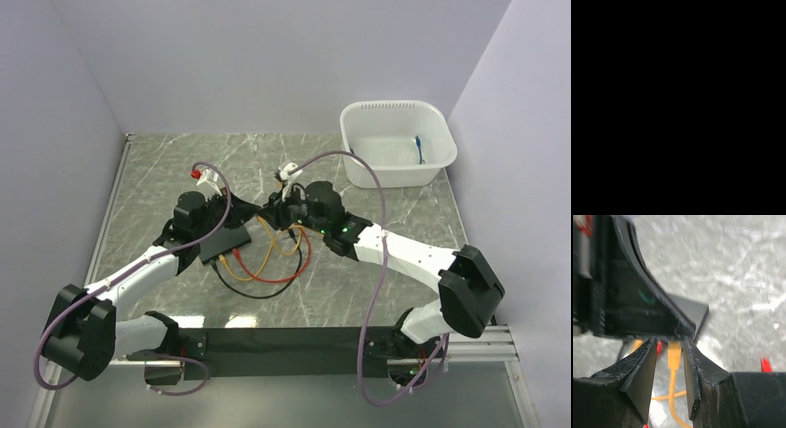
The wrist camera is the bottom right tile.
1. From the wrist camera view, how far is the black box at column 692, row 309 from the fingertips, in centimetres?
The black box at column 692, row 309 is 21.7cm away.
